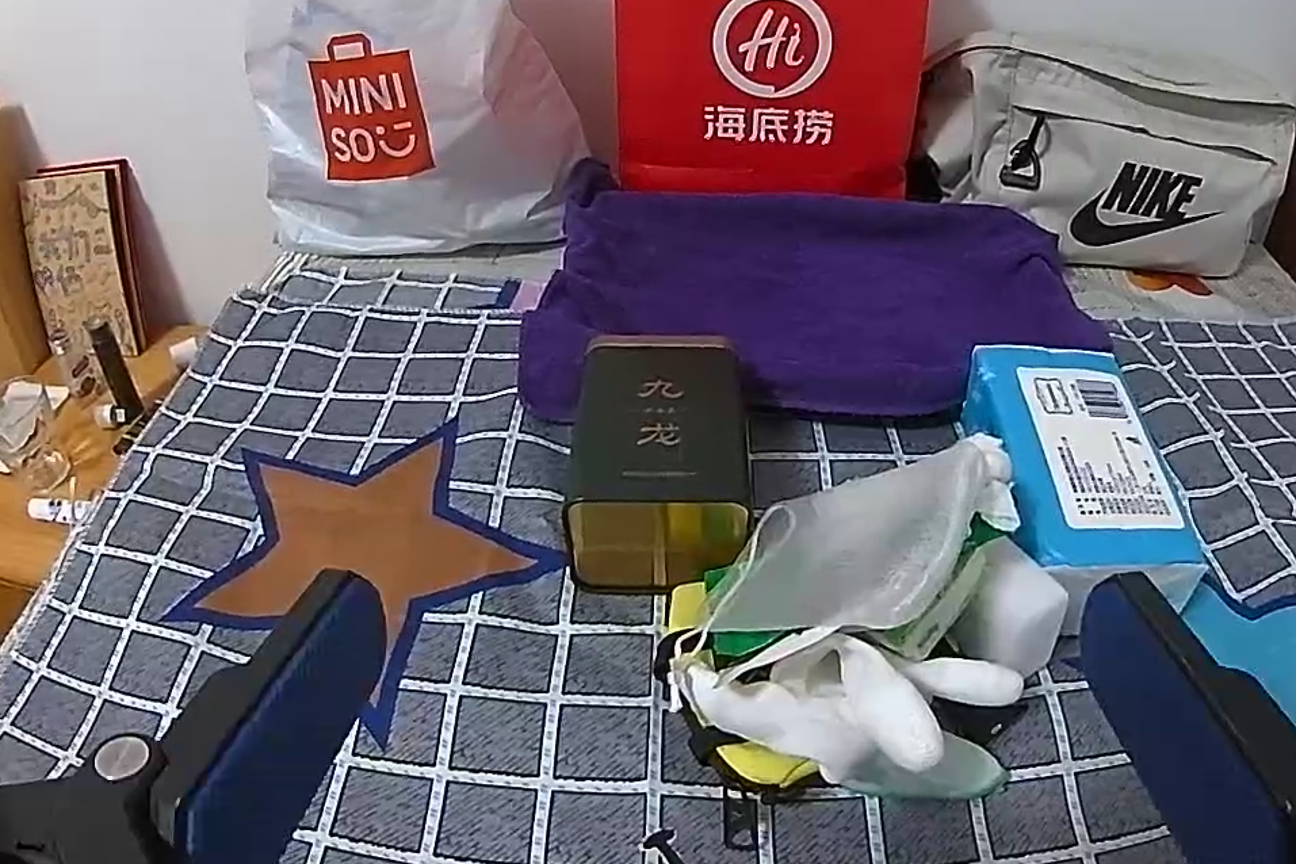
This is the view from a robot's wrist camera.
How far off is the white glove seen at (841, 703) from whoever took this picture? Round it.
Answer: approximately 26cm
